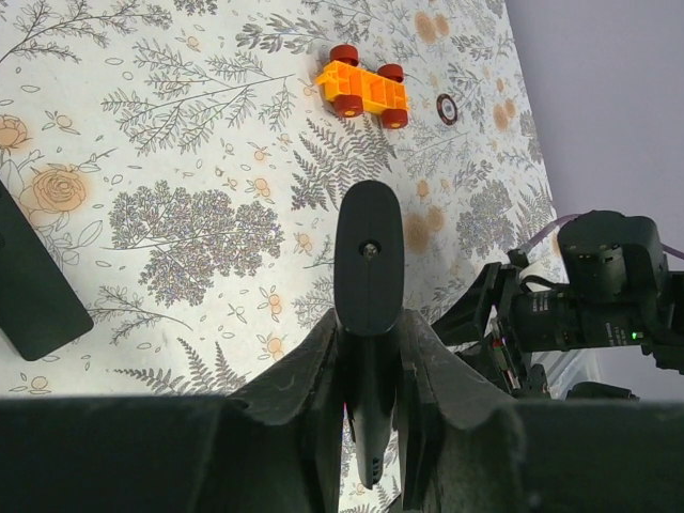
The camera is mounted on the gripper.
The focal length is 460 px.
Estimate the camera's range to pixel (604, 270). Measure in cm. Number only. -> 32.8
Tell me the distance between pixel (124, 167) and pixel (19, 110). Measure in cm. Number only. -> 6.2
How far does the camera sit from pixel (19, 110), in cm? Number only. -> 28.8
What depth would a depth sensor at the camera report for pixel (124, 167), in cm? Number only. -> 32.2
